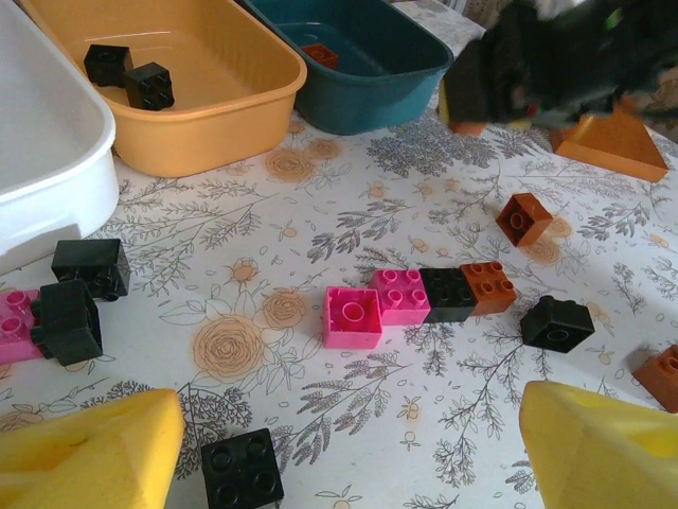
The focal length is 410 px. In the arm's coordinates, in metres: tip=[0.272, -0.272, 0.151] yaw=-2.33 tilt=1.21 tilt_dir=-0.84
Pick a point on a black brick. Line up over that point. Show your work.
Black brick: at (450, 294)
Going straight down, the gripper lands: below the picture
Offset right in the picture ≈ 0.090 m
Offset up in the picture ≈ 0.126 m
Picture right, in the arm's axes = (cos(yaw), sin(yaw)) = (cos(-2.33), sin(-2.33)) = (-0.688, -0.725)
Picture up, in the arm's axes = (-sin(yaw), cos(yaw)) = (0.725, -0.688)
Move = offset right × picture right + offset up × picture up = 0.090 × (-0.688, -0.725) + 0.126 × (0.725, -0.688) = (0.029, -0.152) m
New position = tip + move = (0.272, -0.272) + (0.029, -0.152) = (0.301, -0.424) m
Length of the move = √(0.029² + (-0.152)²) = 0.155 m
Already lined up (within 0.02 m)? 0.155 ≥ 0.02, so no
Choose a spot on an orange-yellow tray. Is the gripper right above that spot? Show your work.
Orange-yellow tray: at (213, 127)
Going straight down, the gripper lands: below the picture
Offset right in the picture ≈ -0.080 m
Offset up in the picture ≈ 0.223 m
Picture right, in the arm's axes = (cos(yaw), sin(yaw)) = (cos(-2.33), sin(-2.33)) = (-0.688, -0.725)
Picture up, in the arm's axes = (-sin(yaw), cos(yaw)) = (0.725, -0.688)
Move = offset right × picture right + offset up × picture up = -0.080 × (-0.688, -0.725) + 0.223 × (0.725, -0.688) = (0.217, -0.095) m
New position = tip + move = (0.272, -0.272) + (0.217, -0.095) = (0.489, -0.367) m
Length of the move = √(0.217² + (-0.095)²) = 0.237 m
Lined up (within 0.02 m)? 0.237 ≥ 0.02, so no
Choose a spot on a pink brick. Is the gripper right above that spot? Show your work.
Pink brick: at (352, 316)
Going straight down, the gripper lands: below the picture
Offset right in the picture ≈ 0.024 m
Offset up in the picture ≈ 0.103 m
Picture right, in the arm's axes = (cos(yaw), sin(yaw)) = (cos(-2.33), sin(-2.33)) = (-0.688, -0.725)
Picture up, in the arm's axes = (-sin(yaw), cos(yaw)) = (0.725, -0.688)
Move = offset right × picture right + offset up × picture up = 0.024 × (-0.688, -0.725) + 0.103 × (0.725, -0.688) = (0.058, -0.088) m
New position = tip + move = (0.272, -0.272) + (0.058, -0.088) = (0.330, -0.360) m
Length of the move = √(0.058² + (-0.088)²) = 0.105 m
Lined up (within 0.02 m)? 0.105 ≥ 0.02, so no
